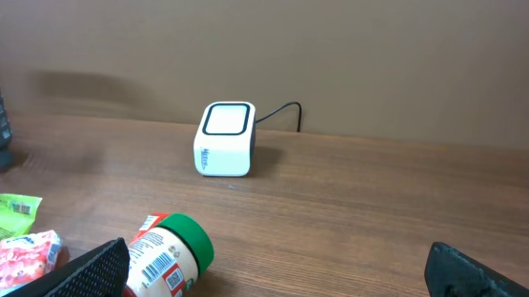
Q1. The jar — left of the gripper or not?
A1. yes

Q2. Check the distance from my fingertips to the green snack bag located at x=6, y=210.
A2. approx. 16.9 inches

Q3. How much more must the gripper move forward for its fingers to be level with the jar?
A3. approx. 5.1 inches

